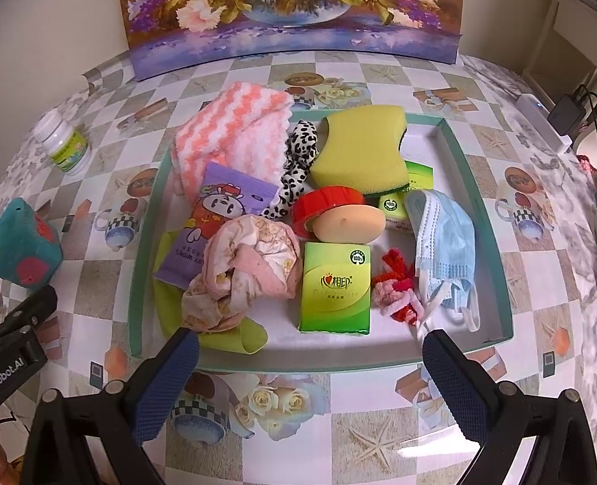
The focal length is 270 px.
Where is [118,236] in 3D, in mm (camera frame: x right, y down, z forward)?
(-194, -8, 243)

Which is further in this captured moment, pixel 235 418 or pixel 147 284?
pixel 147 284

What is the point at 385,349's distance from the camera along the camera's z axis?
18.2cm

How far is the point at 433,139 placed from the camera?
26.4 cm

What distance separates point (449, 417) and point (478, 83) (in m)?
0.479

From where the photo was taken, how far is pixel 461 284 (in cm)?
16.9

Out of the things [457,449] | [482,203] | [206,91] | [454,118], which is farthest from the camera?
[206,91]

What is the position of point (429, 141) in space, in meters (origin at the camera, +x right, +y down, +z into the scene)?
(0.147, -0.116, 0.264)

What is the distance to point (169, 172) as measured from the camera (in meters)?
0.248

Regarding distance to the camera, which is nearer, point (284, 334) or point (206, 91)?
point (284, 334)

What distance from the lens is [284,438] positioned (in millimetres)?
161

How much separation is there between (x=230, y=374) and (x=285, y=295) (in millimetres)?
77

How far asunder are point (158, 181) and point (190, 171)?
5.8 centimetres

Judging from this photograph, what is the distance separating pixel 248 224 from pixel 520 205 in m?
0.289

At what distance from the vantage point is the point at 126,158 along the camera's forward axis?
29.3cm

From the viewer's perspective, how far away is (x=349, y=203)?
0.576ft

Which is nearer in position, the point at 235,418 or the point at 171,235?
the point at 235,418

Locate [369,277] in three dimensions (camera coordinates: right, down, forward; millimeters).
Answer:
(49, 24, 182)

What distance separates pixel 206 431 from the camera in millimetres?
164

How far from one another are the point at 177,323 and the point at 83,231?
0.200 m

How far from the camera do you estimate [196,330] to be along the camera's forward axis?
0.568 feet

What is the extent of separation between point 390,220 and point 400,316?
0.076 metres

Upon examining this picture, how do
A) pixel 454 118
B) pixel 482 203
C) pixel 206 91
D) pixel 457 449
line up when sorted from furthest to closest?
1. pixel 206 91
2. pixel 454 118
3. pixel 482 203
4. pixel 457 449
